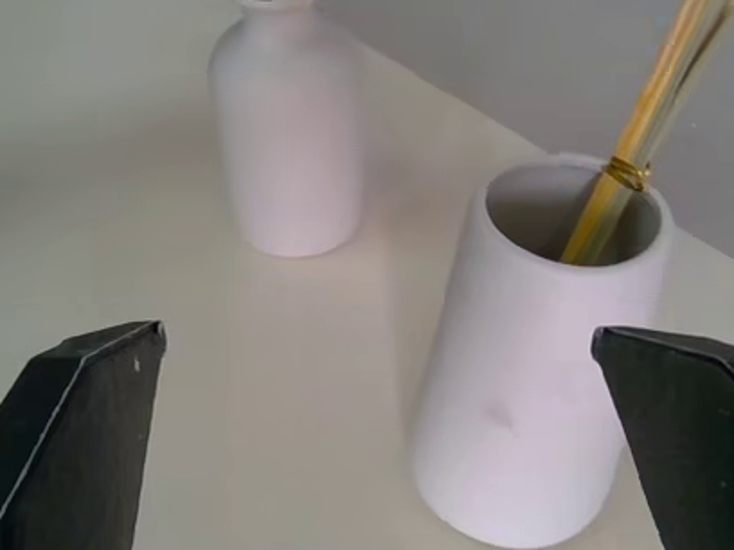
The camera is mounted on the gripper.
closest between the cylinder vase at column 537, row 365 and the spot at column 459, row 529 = cylinder vase at column 537, row 365
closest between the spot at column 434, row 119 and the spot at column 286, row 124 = spot at column 286, row 124
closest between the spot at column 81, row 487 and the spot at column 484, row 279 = spot at column 81, row 487
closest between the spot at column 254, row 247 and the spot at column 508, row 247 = spot at column 508, row 247
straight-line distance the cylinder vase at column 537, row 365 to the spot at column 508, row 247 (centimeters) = 3.8
